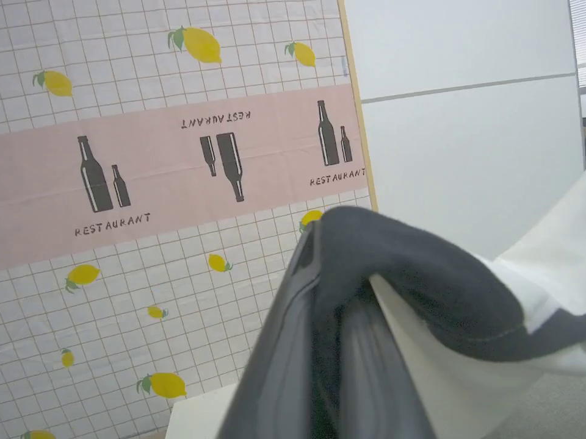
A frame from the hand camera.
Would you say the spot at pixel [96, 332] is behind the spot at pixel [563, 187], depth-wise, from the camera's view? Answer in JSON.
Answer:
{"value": false}
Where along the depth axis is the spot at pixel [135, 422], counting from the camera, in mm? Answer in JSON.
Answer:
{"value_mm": 840}
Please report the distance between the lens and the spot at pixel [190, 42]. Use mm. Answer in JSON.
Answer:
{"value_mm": 725}
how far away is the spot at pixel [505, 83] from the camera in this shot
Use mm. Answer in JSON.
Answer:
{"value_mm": 1114}
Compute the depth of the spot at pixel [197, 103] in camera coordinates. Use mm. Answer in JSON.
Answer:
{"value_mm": 748}
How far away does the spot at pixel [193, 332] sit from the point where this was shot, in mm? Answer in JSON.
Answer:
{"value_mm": 833}
